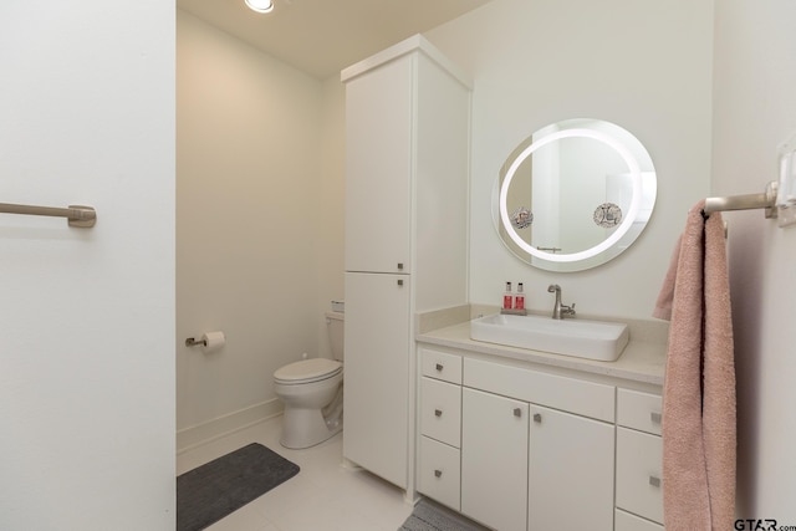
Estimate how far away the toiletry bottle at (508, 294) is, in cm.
189.0
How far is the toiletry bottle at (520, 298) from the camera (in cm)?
185.9
